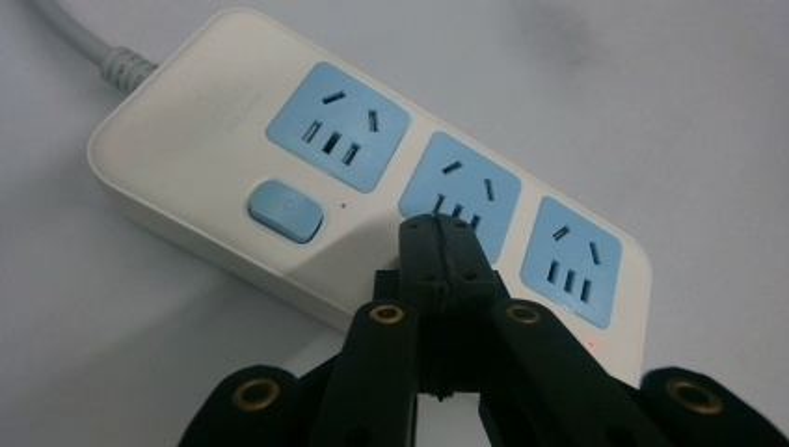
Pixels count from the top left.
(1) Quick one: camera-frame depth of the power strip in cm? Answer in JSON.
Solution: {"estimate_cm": 10.9}
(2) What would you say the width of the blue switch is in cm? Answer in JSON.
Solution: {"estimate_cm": 1.2}
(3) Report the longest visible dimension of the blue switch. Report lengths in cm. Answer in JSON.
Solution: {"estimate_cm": 1.8}
